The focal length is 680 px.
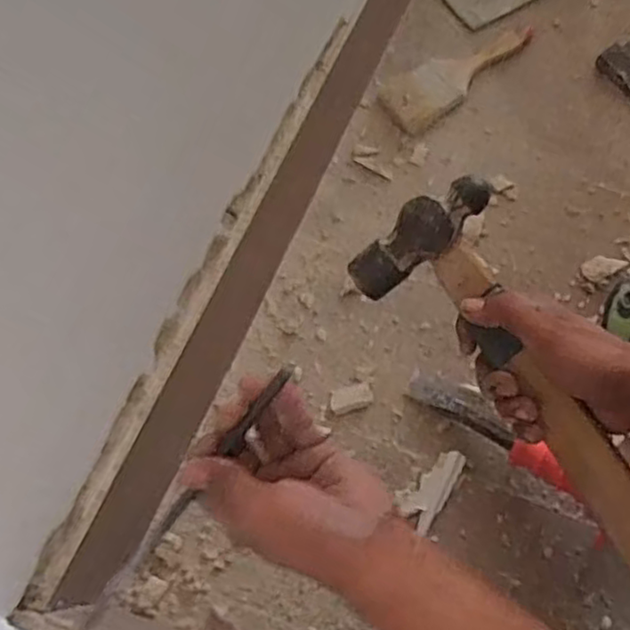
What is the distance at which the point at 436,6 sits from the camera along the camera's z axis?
0.709 m

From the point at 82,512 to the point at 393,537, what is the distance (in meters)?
0.227

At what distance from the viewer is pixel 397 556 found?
0.392m

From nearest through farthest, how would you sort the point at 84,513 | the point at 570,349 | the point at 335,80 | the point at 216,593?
the point at 570,349
the point at 84,513
the point at 216,593
the point at 335,80

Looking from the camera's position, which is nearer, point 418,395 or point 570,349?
point 570,349

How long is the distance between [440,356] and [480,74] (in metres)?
0.303

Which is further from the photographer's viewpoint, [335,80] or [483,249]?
[335,80]

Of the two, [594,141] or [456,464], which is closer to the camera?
[456,464]

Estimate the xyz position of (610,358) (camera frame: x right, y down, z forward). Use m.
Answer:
(0.178, 0.026, 0.389)

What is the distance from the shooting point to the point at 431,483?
558 mm

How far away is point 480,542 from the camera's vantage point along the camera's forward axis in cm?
54.4

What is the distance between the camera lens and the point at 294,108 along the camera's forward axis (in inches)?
22.90

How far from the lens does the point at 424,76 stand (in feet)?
2.235

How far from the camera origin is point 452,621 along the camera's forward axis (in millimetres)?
374

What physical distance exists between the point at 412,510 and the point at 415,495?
0.038 ft

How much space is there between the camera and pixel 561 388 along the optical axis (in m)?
0.408

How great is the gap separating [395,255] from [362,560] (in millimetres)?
190

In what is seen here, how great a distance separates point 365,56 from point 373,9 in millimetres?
59

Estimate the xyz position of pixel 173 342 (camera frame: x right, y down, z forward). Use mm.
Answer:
(-99, 17, 537)

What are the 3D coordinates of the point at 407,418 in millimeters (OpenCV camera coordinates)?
(81, 87, 587)

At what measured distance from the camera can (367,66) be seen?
851mm

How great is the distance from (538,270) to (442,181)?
133 mm

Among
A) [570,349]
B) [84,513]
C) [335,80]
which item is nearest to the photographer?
[570,349]
